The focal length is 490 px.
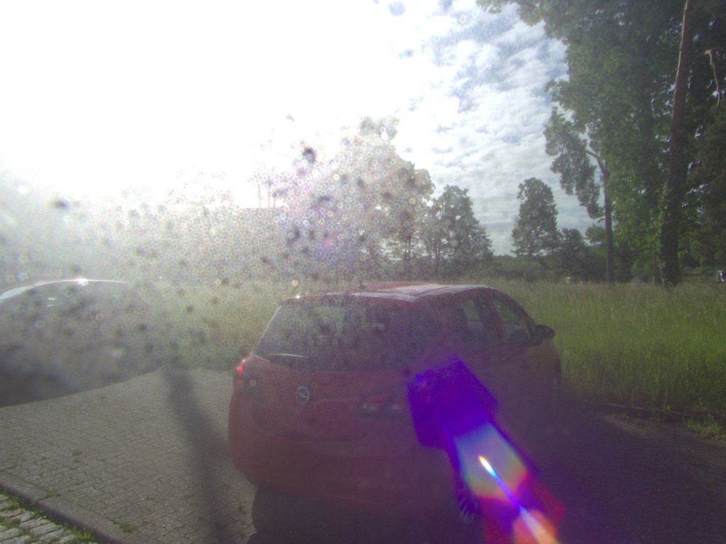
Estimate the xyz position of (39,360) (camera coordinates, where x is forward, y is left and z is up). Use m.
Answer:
(7.93, 5.18, -1.36)

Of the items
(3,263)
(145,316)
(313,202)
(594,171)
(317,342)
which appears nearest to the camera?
(317,342)

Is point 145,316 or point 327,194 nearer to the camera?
point 145,316

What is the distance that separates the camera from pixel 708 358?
18.5 feet

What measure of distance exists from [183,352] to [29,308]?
2.54 meters

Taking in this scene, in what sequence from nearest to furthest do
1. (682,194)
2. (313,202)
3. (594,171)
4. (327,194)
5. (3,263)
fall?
(682,194), (594,171), (327,194), (313,202), (3,263)

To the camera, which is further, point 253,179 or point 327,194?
point 327,194

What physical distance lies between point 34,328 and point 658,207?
2709 cm

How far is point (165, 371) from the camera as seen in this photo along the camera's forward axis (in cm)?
809

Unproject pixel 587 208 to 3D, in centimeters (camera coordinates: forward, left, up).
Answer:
(4310, -1954, 530)

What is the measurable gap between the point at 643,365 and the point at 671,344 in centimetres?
99

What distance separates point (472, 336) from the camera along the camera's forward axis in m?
3.30

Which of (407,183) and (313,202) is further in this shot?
(313,202)

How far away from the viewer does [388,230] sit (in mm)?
52261

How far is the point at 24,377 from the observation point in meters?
7.62

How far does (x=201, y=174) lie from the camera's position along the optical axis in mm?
72396

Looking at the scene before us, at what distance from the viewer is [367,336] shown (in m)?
4.19

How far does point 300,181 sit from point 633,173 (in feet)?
126

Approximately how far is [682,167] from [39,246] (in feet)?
262

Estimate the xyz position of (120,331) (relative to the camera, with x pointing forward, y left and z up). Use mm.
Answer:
(9040, 4429, -1047)

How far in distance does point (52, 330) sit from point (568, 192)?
142ft

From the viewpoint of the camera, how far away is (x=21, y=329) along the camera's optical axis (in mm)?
7723

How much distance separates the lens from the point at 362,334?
4239 mm
